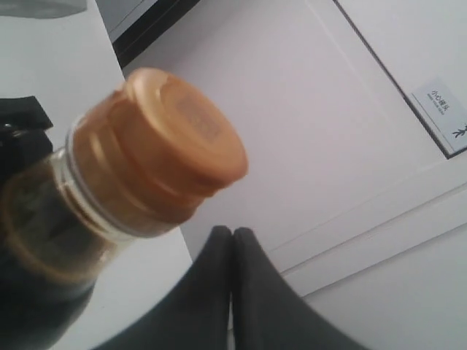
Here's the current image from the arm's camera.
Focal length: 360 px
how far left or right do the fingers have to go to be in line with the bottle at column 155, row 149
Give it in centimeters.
left: 1.8
